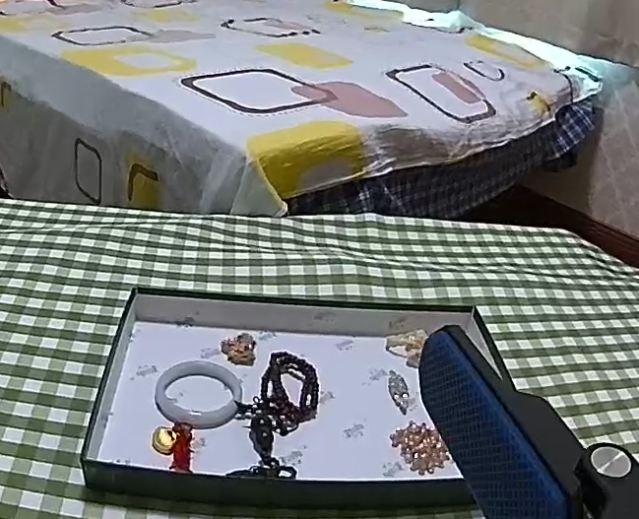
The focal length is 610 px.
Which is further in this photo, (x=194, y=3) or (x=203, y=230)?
(x=194, y=3)

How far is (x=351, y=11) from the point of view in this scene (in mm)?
2005

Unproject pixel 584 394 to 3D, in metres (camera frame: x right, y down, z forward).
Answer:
(0.261, 0.135, 0.542)

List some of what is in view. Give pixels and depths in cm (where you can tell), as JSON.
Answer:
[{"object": "pale bangle", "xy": [194, 392]}, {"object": "tray", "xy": [118, 397], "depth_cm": 45.9}, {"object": "dark bead strand", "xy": [286, 397]}]

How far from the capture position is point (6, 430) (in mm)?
404

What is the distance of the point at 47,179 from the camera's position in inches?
46.05

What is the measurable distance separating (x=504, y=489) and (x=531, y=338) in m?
0.560

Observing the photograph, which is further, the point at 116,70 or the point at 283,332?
the point at 116,70

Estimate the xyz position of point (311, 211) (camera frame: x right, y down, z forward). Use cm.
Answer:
(-1.1, -7.0, 89.2)

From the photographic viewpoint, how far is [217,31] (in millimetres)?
1465

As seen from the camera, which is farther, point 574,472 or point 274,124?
point 274,124

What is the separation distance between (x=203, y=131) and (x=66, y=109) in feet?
1.302

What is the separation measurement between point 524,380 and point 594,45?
57.94 inches

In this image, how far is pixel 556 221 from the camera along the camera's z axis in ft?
6.529

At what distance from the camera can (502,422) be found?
0.310 feet

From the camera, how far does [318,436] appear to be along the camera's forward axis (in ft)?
1.524

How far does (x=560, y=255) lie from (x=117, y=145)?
2.358ft

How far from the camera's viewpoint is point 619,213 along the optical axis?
1.850 m
